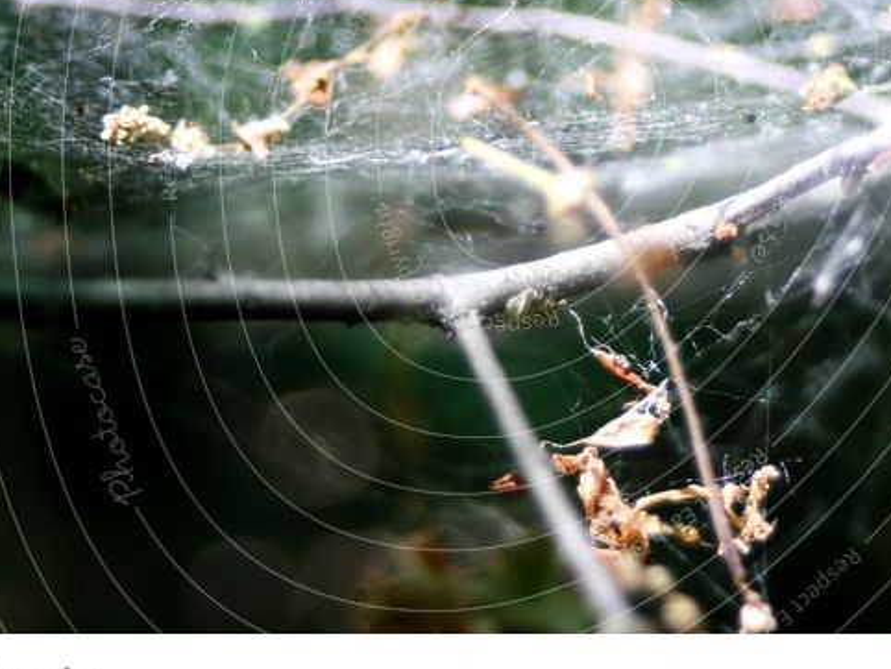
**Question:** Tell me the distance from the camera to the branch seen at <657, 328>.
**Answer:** 7.0 inches

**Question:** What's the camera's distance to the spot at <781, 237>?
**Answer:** 7.0 inches

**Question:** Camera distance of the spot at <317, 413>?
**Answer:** 7.0 inches

